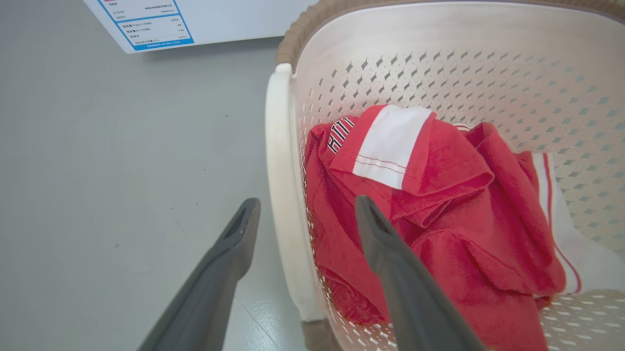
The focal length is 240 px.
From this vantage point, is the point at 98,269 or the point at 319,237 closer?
the point at 319,237

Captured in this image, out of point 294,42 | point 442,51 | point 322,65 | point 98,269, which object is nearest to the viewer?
point 294,42

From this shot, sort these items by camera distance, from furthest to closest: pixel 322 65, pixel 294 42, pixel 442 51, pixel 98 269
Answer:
pixel 98 269
pixel 442 51
pixel 322 65
pixel 294 42

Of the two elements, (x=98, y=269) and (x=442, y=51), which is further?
(x=98, y=269)

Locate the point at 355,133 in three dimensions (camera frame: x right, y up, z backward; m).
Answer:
(0.035, 0.028, -0.185)

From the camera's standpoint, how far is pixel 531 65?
0.19 meters

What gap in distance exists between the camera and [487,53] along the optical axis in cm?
18.1

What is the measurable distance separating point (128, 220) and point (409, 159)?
9.83 inches

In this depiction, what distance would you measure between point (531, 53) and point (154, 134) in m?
0.35

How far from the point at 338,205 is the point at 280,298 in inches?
3.77

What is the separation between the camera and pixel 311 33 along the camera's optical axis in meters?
0.12

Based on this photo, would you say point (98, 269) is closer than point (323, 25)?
No

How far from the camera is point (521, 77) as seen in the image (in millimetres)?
196

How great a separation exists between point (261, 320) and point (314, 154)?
14.4cm

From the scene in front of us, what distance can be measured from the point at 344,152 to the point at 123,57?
289mm

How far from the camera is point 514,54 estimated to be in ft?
0.59

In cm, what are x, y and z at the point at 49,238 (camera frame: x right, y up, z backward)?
(-24.4, -6.5, -20.9)

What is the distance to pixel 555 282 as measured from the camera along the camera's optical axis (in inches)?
5.68

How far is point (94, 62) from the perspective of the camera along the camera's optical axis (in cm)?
26.9

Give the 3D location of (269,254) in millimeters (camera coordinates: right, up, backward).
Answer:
(-36, -76, -209)

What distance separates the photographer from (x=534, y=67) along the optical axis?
18.8 cm

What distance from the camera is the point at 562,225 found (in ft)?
0.58

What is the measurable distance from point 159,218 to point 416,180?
0.22 m
